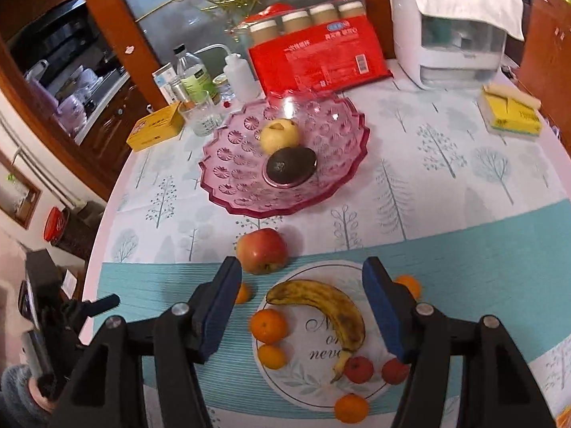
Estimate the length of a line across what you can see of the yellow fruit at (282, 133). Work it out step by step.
True size ~ 7.1 cm
Edges: (259, 142), (298, 128)
Size in the image = sqrt((298 - 259)**2 + (142 - 128)**2) = 41 px
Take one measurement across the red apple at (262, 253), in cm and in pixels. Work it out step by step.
True size ~ 6.0 cm
Edges: (254, 230), (270, 273)
Size in the image = sqrt((270 - 254)**2 + (273 - 230)**2) = 46 px
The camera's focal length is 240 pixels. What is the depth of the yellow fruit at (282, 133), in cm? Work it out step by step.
Distance from the camera = focal length * true size / size in the image = 240 * 7.1 / 41 = 41.6 cm
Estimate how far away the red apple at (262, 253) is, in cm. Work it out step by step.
Distance from the camera = focal length * true size / size in the image = 240 * 6.0 / 46 = 31.3 cm
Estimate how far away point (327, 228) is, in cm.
35.0
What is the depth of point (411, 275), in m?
0.284
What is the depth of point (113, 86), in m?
1.189
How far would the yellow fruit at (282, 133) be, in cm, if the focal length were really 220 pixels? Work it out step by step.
Distance from the camera = focal length * true size / size in the image = 220 * 7.1 / 41 = 38.1 cm
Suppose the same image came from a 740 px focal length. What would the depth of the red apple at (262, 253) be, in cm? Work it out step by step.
Distance from the camera = focal length * true size / size in the image = 740 * 6.0 / 46 = 96.5 cm
